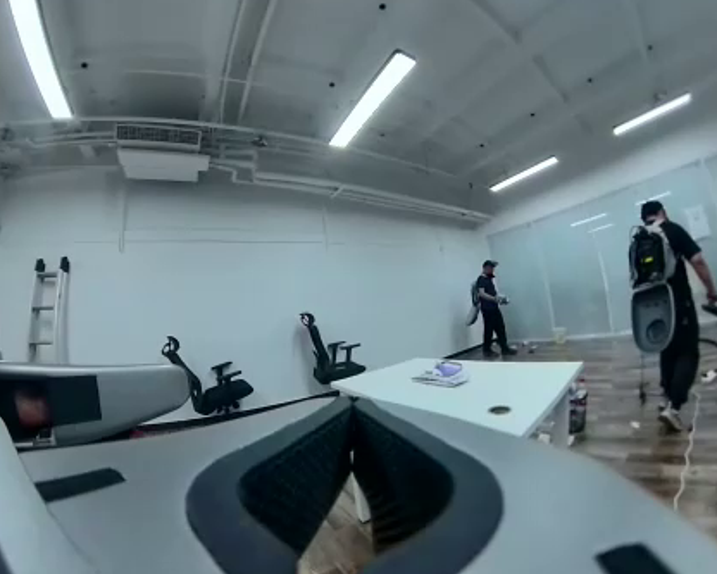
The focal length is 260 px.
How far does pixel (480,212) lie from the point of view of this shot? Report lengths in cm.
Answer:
Close to 477.1 centimeters.
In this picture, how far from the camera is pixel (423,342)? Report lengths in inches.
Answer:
Somewhere near 162.9 inches.
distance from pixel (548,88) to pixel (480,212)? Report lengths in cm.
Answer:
The distance is about 253.7 centimeters.
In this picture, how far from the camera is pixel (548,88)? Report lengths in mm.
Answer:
2595 millimeters or so.
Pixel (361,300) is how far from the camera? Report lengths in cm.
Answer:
Maybe 371.4 centimeters.
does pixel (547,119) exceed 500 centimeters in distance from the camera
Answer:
nope
